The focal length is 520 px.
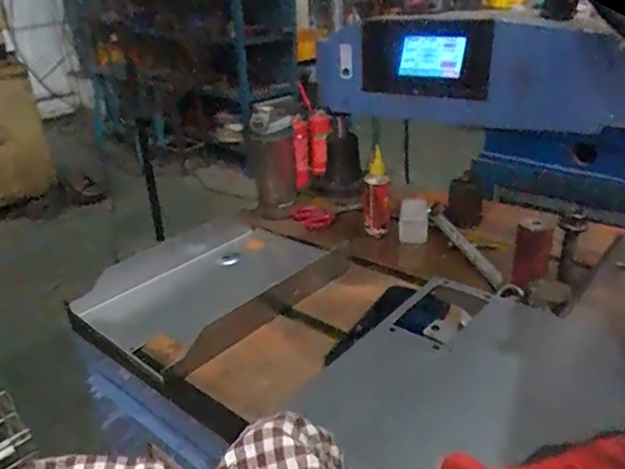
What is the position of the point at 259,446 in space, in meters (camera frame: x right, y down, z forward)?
(-0.023, 0.090, 0.221)

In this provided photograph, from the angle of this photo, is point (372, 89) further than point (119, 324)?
Yes

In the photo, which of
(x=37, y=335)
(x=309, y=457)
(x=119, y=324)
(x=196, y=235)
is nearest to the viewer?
(x=309, y=457)

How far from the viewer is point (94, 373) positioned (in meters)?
0.657

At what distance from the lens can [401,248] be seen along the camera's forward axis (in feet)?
2.536

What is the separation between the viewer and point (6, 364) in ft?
2.806

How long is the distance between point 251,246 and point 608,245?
1.533 ft

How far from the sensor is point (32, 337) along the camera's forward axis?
0.895 meters

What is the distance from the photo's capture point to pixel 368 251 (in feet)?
2.578

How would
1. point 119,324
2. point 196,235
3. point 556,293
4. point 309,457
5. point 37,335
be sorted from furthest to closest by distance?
point 37,335, point 196,235, point 119,324, point 556,293, point 309,457

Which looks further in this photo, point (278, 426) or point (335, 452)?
point (335, 452)

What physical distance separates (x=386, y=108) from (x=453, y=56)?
152 mm

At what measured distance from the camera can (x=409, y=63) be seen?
2.648 feet

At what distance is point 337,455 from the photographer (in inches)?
9.94

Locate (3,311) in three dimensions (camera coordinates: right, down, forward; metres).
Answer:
(-0.498, 0.124, 0.837)

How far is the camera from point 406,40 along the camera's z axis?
0.804 metres

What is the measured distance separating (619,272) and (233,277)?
0.483 metres

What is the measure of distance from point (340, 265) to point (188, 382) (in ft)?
0.829

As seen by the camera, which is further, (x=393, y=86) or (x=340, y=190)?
(x=340, y=190)

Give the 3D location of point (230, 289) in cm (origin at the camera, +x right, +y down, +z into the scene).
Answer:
(-11.8, 7.9, 75.0)

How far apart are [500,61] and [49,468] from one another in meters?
0.685

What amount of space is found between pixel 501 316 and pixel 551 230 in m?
0.266

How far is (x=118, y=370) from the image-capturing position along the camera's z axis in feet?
2.190
